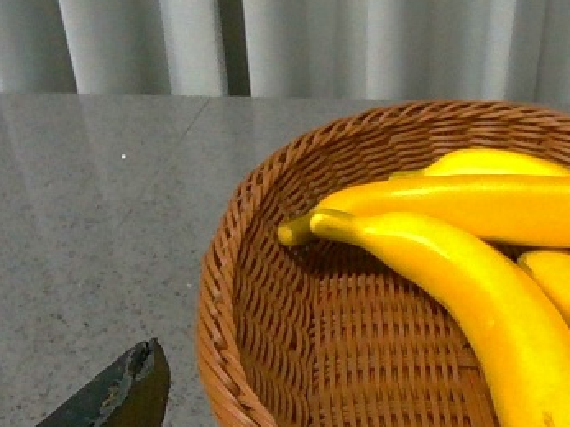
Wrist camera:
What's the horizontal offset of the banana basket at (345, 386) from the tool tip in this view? Left: 0.6 inches
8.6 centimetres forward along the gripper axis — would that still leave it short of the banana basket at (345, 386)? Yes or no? Yes
